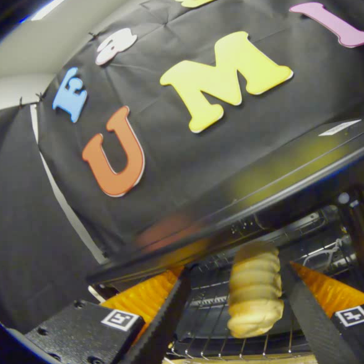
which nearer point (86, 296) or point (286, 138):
point (286, 138)
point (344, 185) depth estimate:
0.05 m
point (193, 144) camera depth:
0.55 m
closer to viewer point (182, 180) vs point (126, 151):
point (182, 180)
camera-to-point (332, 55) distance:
0.32 m
